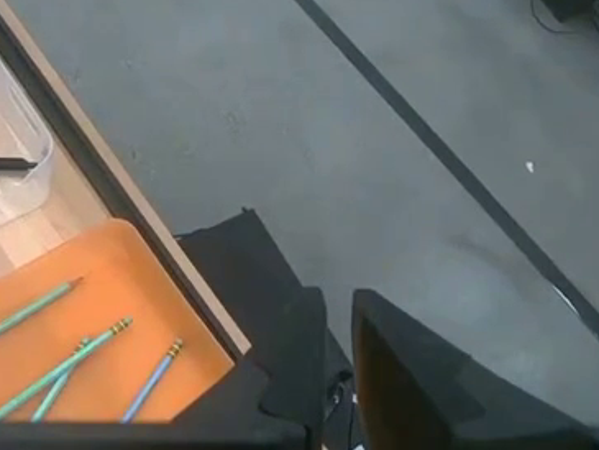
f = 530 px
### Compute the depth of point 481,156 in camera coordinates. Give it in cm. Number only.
188.4

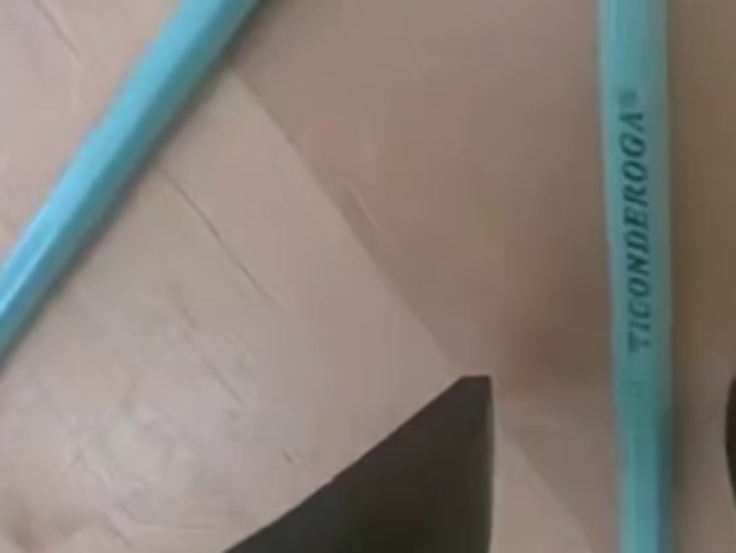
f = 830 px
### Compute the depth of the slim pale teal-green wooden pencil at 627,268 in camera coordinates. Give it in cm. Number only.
9.5

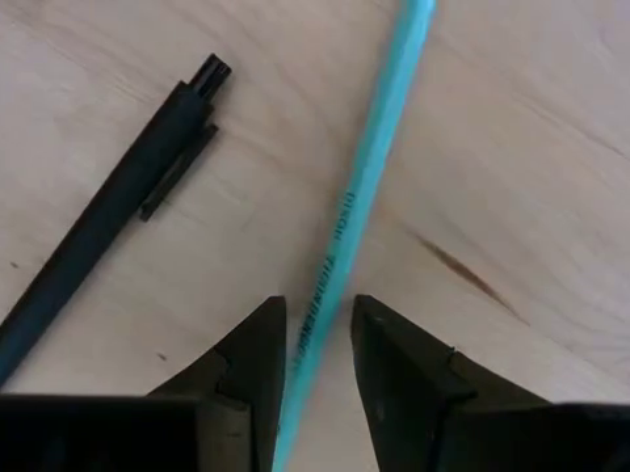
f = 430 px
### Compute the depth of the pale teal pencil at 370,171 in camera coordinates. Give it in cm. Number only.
10.6

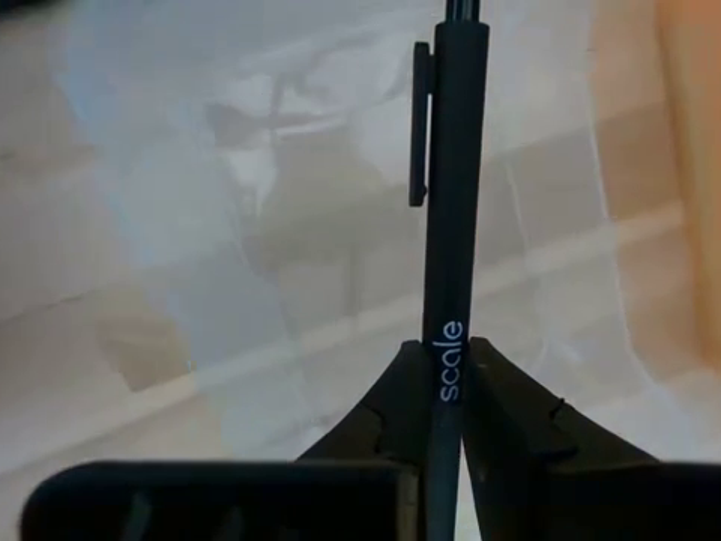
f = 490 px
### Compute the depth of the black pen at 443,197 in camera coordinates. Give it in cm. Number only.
9.3

